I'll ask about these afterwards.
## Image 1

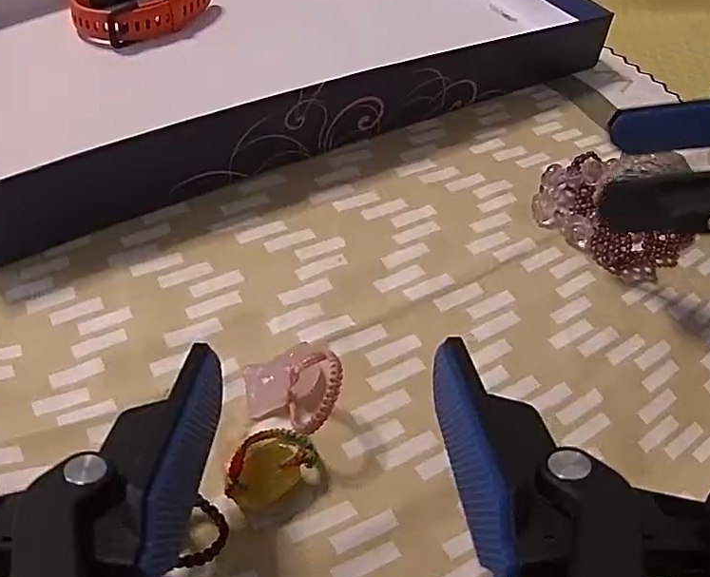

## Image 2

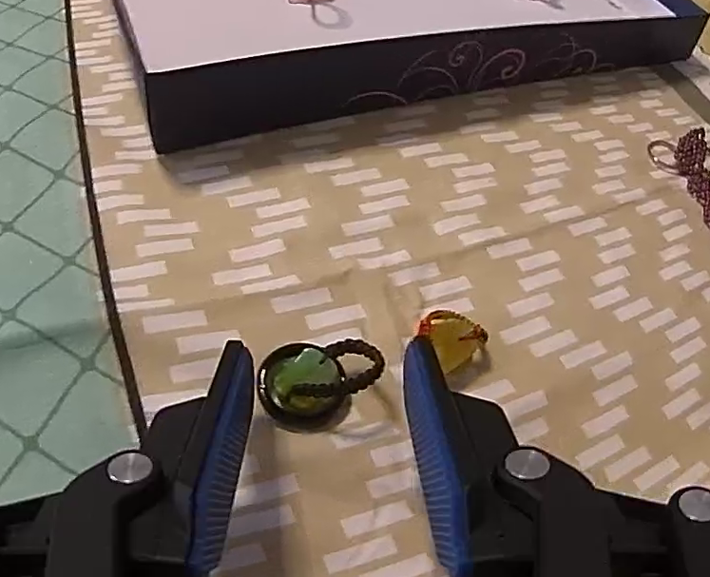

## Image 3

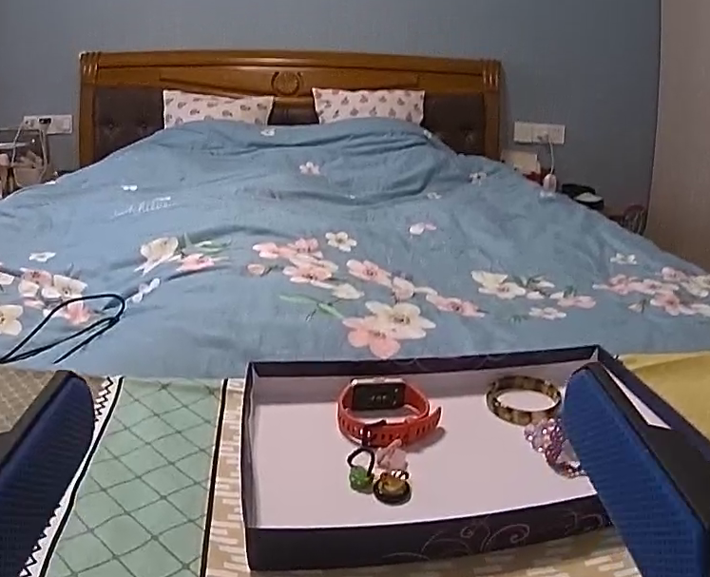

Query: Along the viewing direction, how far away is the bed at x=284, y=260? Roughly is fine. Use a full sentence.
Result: The distance between the camera and the bed at x=284, y=260 comes out to 89 cm.
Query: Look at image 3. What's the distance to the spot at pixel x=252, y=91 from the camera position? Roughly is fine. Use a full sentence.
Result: The estimated depth of the spot at pixel x=252, y=91 from the camera is 225 cm.
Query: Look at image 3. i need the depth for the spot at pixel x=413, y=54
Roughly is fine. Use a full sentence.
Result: From where the picture was taken, the spot at pixel x=413, y=54 is about 236 cm away.
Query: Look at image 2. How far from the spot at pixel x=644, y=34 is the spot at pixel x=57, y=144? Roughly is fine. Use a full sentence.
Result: The direct distance between the spot at pixel x=57, y=144 and the spot at pixel x=644, y=34 works out to 27 cm.
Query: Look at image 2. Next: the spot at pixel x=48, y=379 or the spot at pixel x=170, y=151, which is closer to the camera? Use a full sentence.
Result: Out of the spot at pixel x=48, y=379 and the spot at pixel x=170, y=151, closest to the camera is the spot at pixel x=48, y=379.
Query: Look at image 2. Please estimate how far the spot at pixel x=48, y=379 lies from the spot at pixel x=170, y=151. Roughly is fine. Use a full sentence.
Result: The Euclidean distance from the spot at pixel x=48, y=379 to the spot at pixel x=170, y=151 measures 9 cm.
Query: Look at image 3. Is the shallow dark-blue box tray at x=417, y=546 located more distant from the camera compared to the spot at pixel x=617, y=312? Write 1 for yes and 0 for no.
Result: 0
